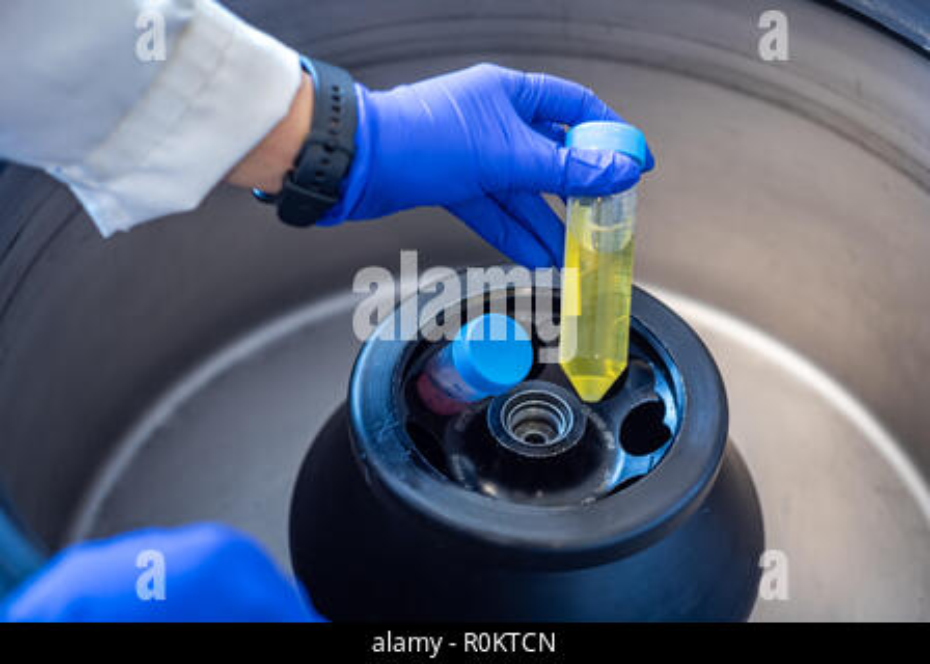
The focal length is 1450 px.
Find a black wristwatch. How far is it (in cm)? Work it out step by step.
Location: (320, 148)
Opposite edges: (297, 225), (343, 69)
Span in the image = sqrt((343 - 297)**2 + (225 - 69)**2) = 163 px
Physical span ~ 6.7 cm
Depth = focal length * physical span / span in the image = 1450 * 6.7 / 163 = 59.6 cm
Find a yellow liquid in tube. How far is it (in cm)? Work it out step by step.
Location: (596, 293)
Opposite edges: (590, 401), (605, 198)
Span in the image = sqrt((605 - 590)**2 + (401 - 198)**2) = 204 px
Physical span ~ 9.1 cm
Depth = focal length * physical span / span in the image = 1450 * 9.1 / 204 = 64.7 cm
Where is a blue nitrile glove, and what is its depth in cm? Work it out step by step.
Location: (480, 156)
Opposite edges: (356, 152), (650, 164)
Span in the image = sqrt((650 - 356)**2 + (164 - 152)**2) = 294 px
Physical span ~ 12.8 cm
Depth = focal length * physical span / span in the image = 1450 * 12.8 / 294 = 63.1 cm
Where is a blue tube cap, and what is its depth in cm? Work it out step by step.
Location: (611, 140)
Opposite edges: (569, 131), (648, 150)
Span in the image = sqrt((648 - 569)**2 + (150 - 131)**2) = 81 px
Physical span ~ 3.3 cm
Depth = focal length * physical span / span in the image = 1450 * 3.3 / 81 = 59.1 cm
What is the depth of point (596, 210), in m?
0.654
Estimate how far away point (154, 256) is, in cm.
79.7
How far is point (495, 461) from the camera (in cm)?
62.3
